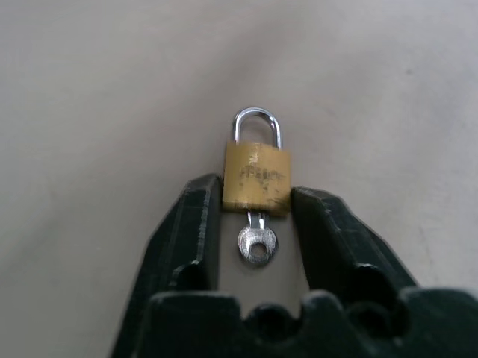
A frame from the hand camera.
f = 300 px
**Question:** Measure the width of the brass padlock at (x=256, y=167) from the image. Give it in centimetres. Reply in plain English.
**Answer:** In reality, the brass padlock at (x=256, y=167) is 2.3 cm wide.

